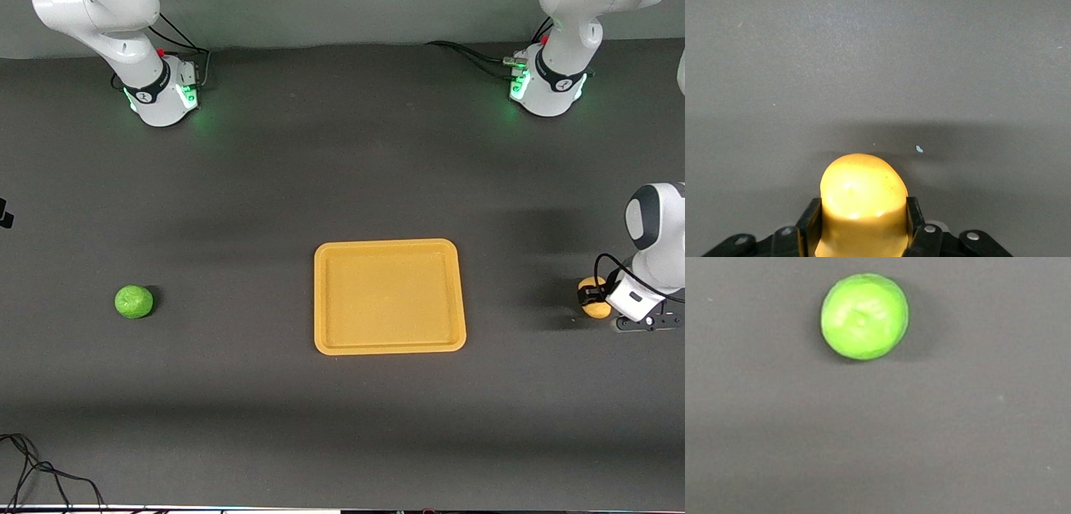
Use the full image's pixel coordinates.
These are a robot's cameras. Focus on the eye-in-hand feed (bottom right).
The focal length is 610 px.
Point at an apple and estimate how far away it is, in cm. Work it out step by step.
Location: (866, 315)
Edges: (820, 317), (908, 317)
Apparent span = 908 - 820 = 88 px
Real span ≈ 7.6 cm
Distance from the camera = focal length × real span / apparent span = 610 × 7.6 / 88 = 52.7 cm
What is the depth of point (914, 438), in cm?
59.9
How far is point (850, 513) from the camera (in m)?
0.617
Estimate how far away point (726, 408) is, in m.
0.597
